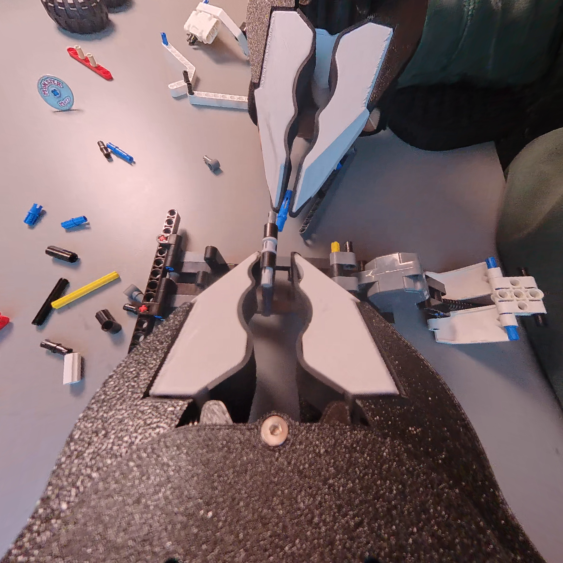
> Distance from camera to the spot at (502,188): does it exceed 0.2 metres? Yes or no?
yes
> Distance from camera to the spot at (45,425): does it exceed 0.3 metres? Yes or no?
no
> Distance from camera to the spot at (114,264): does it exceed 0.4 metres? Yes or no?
no
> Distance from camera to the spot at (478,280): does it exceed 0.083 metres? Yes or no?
yes
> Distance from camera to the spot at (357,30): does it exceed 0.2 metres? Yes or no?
no
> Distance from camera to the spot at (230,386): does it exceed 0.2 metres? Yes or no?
no
